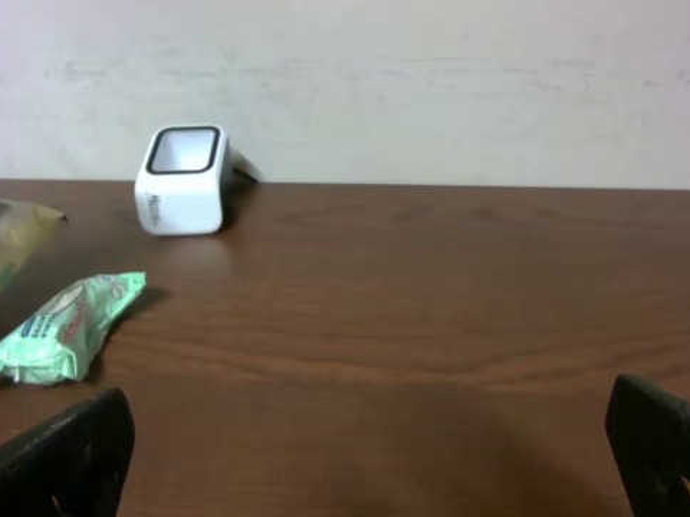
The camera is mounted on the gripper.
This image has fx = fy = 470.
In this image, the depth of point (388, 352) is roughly 342mm.
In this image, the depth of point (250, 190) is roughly 604mm.
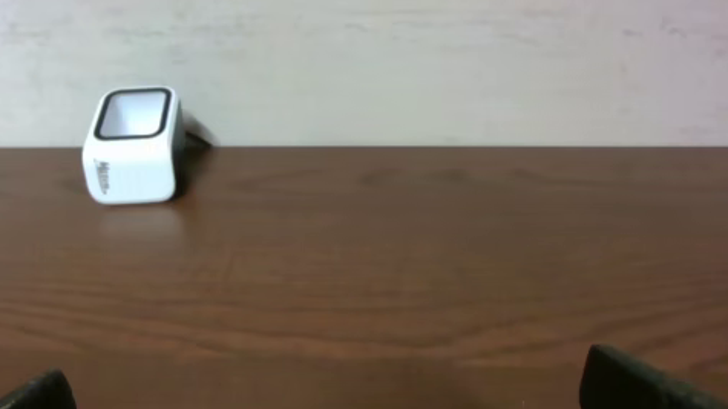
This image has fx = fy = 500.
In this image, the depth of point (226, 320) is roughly 342mm.
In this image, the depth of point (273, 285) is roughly 377mm.
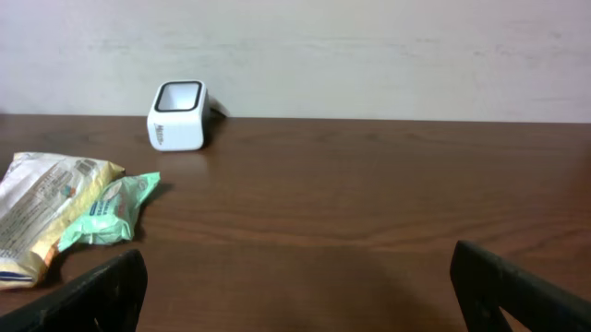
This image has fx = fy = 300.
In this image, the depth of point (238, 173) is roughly 440mm.
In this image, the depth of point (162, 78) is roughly 588mm.
